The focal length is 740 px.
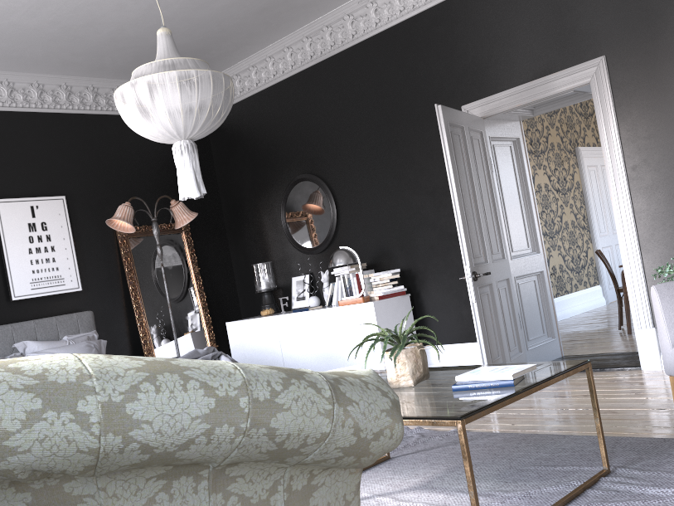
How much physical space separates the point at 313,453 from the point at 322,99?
22.6 ft

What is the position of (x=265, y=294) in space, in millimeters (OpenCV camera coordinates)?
(-855, 493, 8797)

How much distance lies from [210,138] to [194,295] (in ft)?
6.95

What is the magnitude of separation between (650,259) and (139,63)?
5695 mm

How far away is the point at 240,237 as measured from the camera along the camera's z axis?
30.8 ft

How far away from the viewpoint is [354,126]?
7.84 m

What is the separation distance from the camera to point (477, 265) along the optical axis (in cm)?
594

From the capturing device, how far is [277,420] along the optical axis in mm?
1444

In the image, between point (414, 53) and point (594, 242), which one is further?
point (594, 242)

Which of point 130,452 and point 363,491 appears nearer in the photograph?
point 130,452

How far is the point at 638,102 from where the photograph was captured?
5.75 meters

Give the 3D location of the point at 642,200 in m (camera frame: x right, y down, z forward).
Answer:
(2.40, -0.41, 5.80)

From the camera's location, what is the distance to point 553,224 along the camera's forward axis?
10877mm

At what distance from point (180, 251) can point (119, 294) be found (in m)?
0.95

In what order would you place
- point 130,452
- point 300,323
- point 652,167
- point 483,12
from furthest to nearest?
point 300,323 → point 483,12 → point 652,167 → point 130,452

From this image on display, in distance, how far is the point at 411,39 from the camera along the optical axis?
23.7 feet

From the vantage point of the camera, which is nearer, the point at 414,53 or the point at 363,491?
the point at 363,491

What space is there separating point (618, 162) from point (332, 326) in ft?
10.3

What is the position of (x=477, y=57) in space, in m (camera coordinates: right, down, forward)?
(1.27, -1.76, 6.72)

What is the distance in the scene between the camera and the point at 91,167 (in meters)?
8.39

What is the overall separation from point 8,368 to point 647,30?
5622 millimetres

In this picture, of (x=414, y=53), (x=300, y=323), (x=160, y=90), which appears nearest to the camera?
(x=160, y=90)

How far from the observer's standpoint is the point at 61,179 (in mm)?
8119
